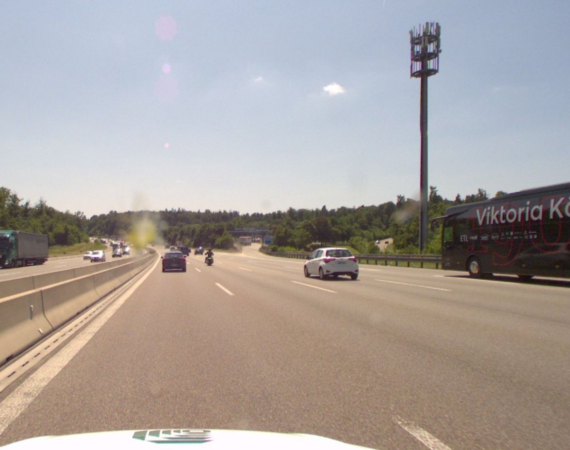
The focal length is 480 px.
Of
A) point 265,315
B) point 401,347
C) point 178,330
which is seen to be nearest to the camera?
point 401,347

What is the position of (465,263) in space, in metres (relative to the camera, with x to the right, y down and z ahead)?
(7.70, 1.77, 24.59)

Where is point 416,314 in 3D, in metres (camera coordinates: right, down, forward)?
(2.77, 2.04, 11.89)

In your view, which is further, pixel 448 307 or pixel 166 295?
pixel 166 295

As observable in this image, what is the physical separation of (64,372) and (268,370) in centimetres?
262

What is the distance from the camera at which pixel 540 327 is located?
33.5 feet

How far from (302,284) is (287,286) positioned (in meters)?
1.07

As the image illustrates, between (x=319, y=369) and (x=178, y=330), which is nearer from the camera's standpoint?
(x=319, y=369)

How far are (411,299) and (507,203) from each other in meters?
9.25

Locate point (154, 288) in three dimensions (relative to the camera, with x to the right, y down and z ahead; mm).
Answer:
(-5535, 2629, 19269)

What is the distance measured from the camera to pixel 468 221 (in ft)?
81.2

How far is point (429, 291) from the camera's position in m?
17.7

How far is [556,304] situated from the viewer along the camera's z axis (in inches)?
561

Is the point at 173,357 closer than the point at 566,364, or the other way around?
the point at 173,357

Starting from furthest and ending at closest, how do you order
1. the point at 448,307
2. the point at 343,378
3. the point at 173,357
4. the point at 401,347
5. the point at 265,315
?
the point at 448,307 → the point at 265,315 → the point at 401,347 → the point at 173,357 → the point at 343,378

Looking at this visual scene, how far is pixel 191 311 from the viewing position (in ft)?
39.6

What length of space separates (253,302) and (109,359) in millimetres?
8016

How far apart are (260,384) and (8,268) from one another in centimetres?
4843

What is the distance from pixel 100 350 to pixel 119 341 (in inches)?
33.1

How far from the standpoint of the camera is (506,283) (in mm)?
21491

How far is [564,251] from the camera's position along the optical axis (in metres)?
19.5

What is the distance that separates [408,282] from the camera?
72.7 feet

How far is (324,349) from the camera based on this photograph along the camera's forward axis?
7783 mm
